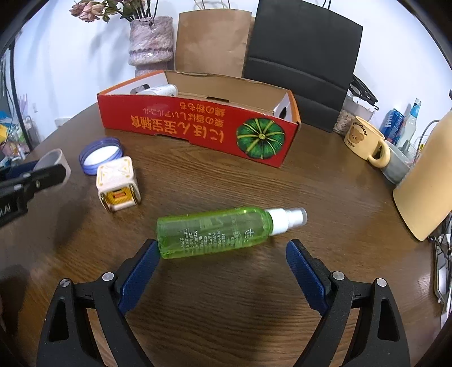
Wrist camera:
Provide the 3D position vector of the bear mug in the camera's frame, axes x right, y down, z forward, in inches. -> (12.4, -4.6, 11.2)
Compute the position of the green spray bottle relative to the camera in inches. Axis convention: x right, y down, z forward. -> (-0.9, 1.1, 4.4)
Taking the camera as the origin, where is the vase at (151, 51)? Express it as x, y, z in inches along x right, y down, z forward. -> (-7.3, -14.2, 12.1)
